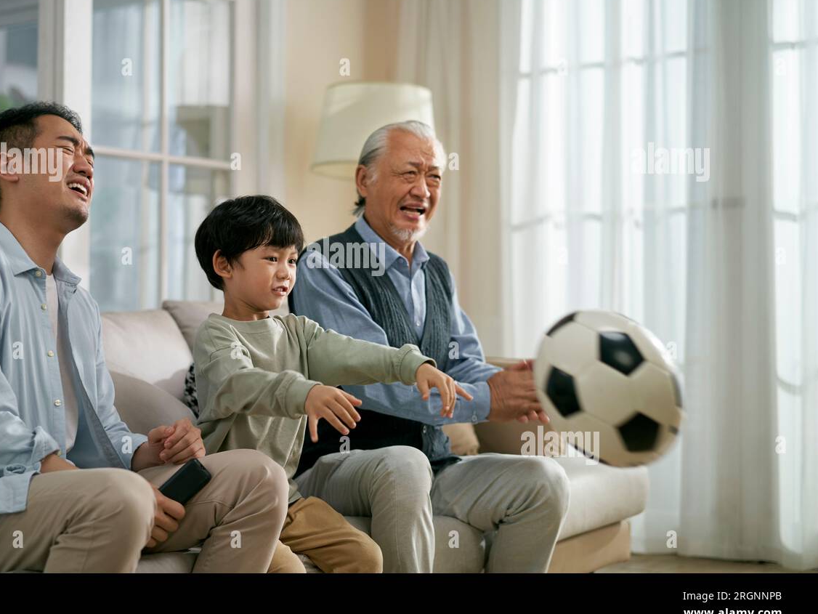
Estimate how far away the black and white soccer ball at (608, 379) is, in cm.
160.0
